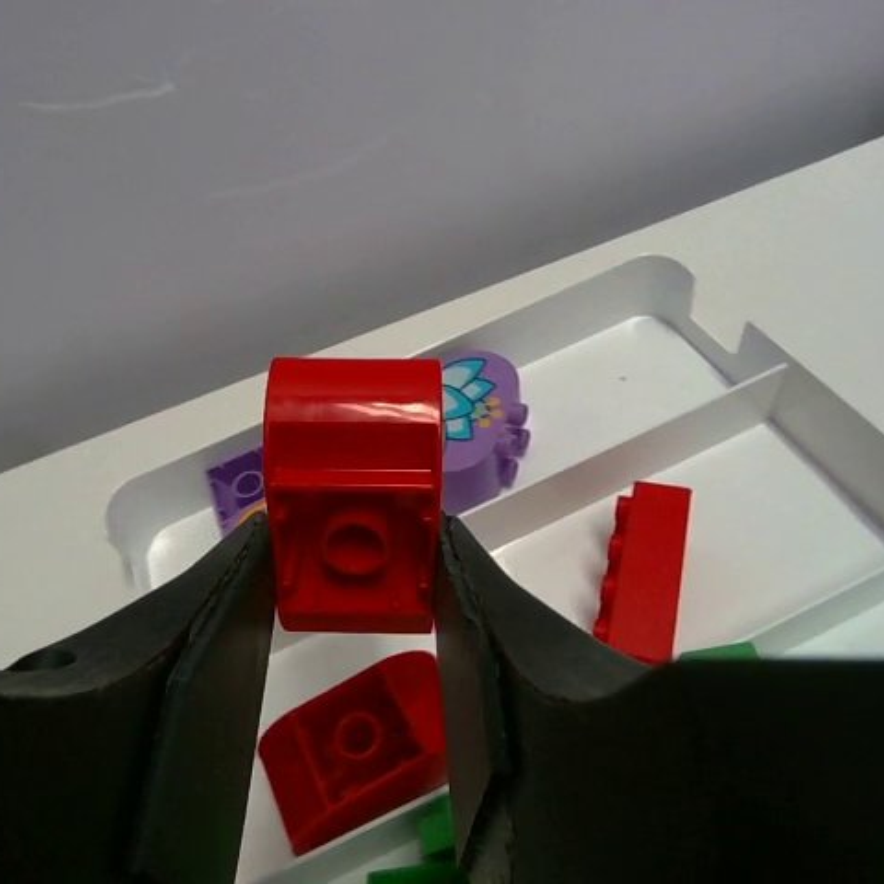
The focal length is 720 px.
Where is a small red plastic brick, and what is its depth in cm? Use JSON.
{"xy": [356, 754], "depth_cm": 20.4}
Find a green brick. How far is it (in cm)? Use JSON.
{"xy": [437, 837], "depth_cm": 19.4}
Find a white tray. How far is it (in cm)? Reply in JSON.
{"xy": [835, 544], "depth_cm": 25.4}
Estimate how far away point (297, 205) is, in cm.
35.2
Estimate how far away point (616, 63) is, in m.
0.352
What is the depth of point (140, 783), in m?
0.065
